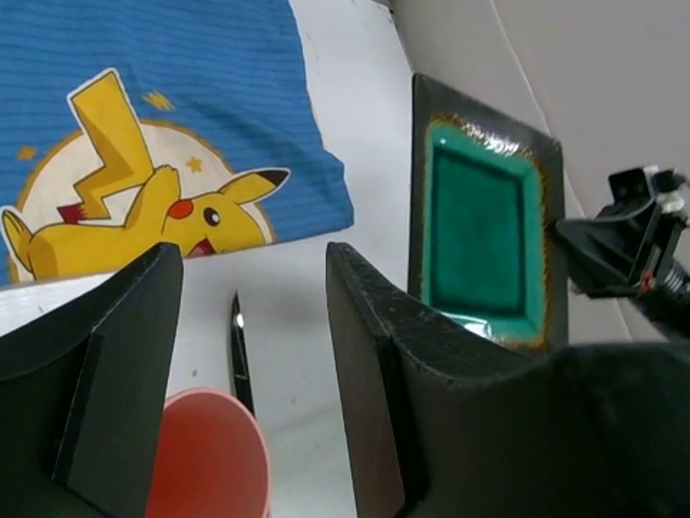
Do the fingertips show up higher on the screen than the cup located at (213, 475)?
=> yes
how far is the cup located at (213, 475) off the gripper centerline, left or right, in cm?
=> left 2.9 cm
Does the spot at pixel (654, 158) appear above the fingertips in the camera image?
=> yes
